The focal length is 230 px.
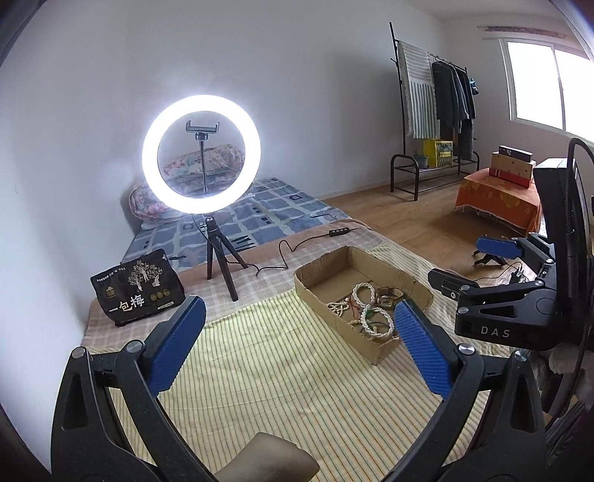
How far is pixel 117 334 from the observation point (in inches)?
15.76

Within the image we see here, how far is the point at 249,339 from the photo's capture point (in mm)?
403

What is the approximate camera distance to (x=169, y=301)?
0.490 m

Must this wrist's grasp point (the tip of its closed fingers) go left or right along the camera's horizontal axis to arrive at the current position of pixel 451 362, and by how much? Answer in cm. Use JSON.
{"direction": "right", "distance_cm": 5.7}

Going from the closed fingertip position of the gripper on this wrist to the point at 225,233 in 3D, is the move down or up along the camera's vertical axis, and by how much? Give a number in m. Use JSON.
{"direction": "up", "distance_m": 0.039}

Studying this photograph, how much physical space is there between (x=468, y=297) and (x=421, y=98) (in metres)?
2.206

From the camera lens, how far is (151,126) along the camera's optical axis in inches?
13.63

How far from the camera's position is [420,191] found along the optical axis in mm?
1955

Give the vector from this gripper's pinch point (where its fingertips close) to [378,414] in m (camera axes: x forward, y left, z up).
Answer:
(0.109, -0.117, -0.227)

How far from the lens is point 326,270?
53.4 cm

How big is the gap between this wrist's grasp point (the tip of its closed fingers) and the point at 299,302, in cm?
37.0

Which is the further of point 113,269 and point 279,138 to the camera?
point 279,138

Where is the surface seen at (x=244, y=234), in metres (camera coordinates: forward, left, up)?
(0.880, 0.210, -0.002)

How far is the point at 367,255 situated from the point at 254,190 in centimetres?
112.3

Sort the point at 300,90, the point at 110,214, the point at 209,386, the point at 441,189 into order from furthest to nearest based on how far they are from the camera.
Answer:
1. the point at 441,189
2. the point at 300,90
3. the point at 110,214
4. the point at 209,386

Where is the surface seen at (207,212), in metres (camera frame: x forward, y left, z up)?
(0.483, 0.202, 0.049)

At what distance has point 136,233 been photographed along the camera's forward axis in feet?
3.474

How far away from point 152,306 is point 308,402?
42.9 cm

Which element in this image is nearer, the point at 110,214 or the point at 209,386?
the point at 209,386

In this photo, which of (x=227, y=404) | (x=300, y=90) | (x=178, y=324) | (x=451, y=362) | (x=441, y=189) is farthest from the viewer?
(x=441, y=189)

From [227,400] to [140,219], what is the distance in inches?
42.65

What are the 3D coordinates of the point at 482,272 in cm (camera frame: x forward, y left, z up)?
(87.4, -93.8, -19.8)

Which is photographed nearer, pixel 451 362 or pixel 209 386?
pixel 451 362

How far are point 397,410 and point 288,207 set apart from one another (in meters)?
0.966

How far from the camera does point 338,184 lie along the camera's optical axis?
206.5 cm

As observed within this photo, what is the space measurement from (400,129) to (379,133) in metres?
0.315

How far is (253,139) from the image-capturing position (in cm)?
44.8
